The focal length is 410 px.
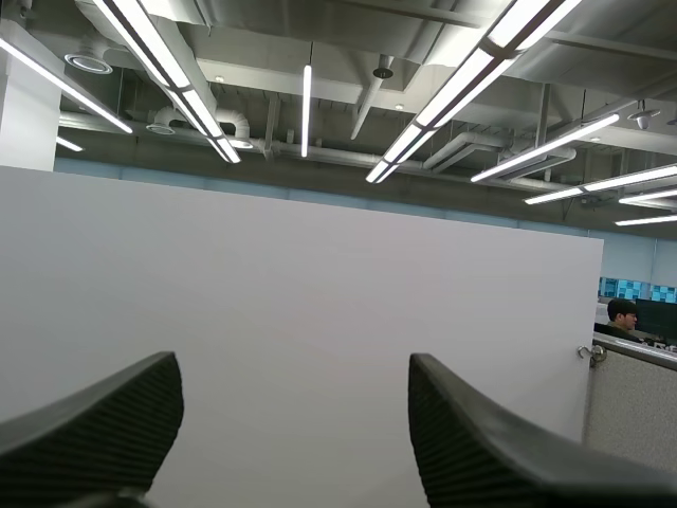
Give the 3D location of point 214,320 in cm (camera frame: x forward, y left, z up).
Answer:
(50.1, 15.5, -7.6)

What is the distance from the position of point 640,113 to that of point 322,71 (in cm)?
246.5

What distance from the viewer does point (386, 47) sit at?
7.497 ft

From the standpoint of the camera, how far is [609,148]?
4844 mm

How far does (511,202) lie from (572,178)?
0.73m

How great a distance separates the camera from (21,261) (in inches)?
18.78

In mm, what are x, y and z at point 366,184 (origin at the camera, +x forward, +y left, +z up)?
(5001, -309, 896)

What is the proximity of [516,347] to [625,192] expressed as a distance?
5.42m

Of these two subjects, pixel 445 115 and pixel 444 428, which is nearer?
pixel 444 428

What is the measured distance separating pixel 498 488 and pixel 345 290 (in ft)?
1.49

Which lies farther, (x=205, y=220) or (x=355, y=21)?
(x=355, y=21)

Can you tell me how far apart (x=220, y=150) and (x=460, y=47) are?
295.1cm

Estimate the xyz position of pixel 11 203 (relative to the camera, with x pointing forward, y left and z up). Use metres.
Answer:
(0.474, 0.385, 0.064)

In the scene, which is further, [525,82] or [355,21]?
[525,82]

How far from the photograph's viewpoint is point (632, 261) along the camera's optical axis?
5043mm

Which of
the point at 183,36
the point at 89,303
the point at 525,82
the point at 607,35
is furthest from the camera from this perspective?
the point at 525,82

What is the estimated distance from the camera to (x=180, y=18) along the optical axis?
228.6cm

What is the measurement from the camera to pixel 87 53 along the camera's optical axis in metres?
2.96

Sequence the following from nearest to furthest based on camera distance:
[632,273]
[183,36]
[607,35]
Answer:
[607,35] < [183,36] < [632,273]

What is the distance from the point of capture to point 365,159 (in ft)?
15.60

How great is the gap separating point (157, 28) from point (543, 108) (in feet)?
10.74

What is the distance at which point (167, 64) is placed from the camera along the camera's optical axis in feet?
8.21

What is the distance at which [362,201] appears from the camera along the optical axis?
497.9cm
